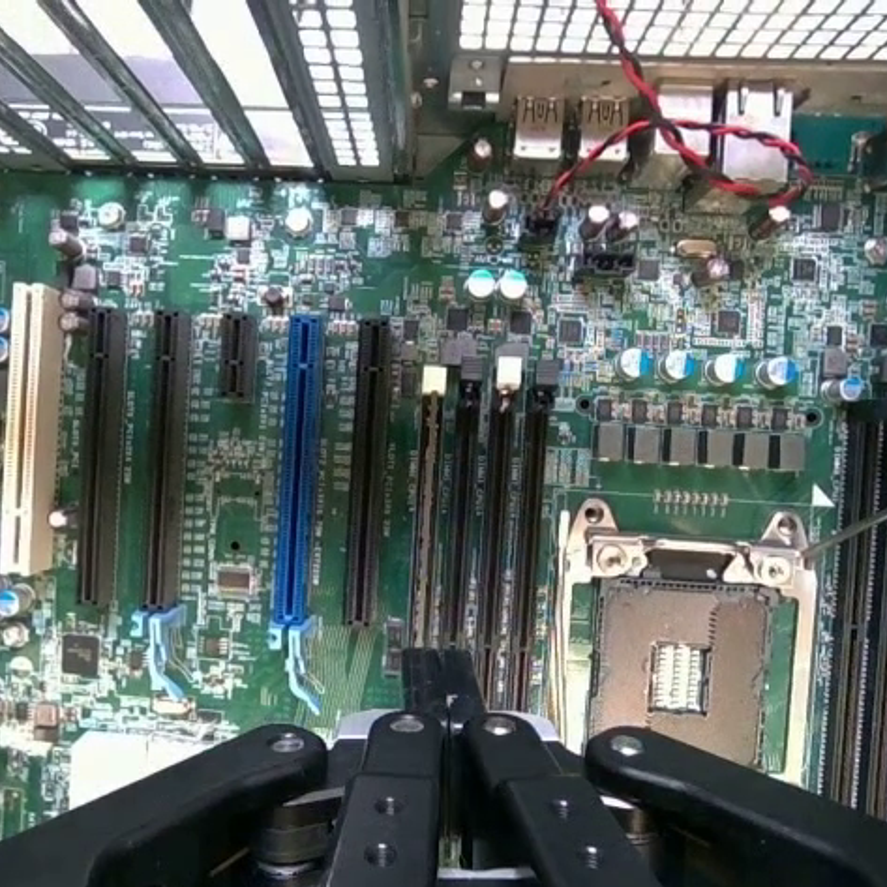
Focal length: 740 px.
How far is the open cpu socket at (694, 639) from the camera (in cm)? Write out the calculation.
Physical span ≈ 6.5 cm
Edges: (592, 633), (813, 648)
Apparent span = √((813 − 592)² + (648 − 633)²) = 222 px
Depth = focal length × physical span / apparent span = 740 × 6.5 / 222 = 21.7 cm
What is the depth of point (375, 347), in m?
0.215
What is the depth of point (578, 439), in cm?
21.9
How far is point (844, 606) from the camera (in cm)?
21.1
